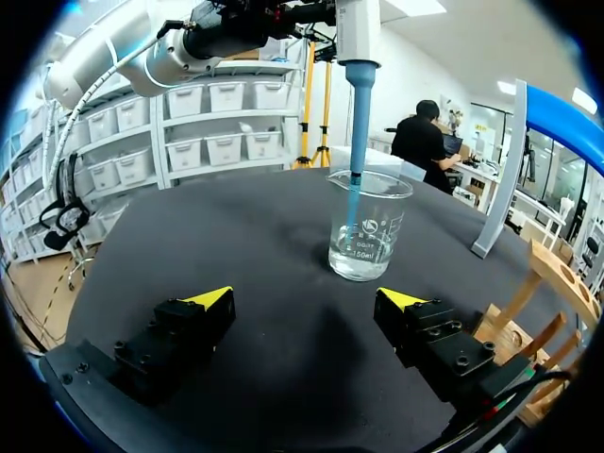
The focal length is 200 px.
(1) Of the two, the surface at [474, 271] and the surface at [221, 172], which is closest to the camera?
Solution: The surface at [474, 271].
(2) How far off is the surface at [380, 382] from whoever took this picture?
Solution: Approximately 0.084 m.
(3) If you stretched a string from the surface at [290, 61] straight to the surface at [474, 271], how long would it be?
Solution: Approximately 2.269 m.
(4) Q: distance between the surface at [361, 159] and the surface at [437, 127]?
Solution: Approximately 1.504 m.
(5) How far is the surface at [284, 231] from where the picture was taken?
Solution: Approximately 0.230 m.
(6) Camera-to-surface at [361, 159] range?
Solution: Approximately 0.131 m.
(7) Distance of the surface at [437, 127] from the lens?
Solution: Approximately 1.121 m.
